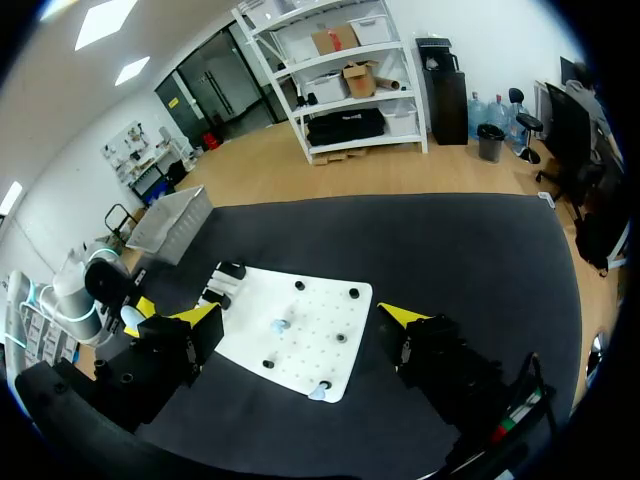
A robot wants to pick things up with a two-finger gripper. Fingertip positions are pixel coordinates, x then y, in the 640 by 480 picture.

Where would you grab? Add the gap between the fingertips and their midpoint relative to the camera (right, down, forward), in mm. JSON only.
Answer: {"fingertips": [[302, 408], [340, 370]], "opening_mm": 67, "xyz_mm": [17, 180, 194]}

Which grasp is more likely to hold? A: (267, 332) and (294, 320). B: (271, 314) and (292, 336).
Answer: B

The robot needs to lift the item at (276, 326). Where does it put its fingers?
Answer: [[280, 313], [280, 339]]

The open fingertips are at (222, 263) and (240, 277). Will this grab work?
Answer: No

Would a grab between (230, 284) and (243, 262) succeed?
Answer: Yes

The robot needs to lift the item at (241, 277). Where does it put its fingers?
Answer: [[229, 281], [237, 262]]

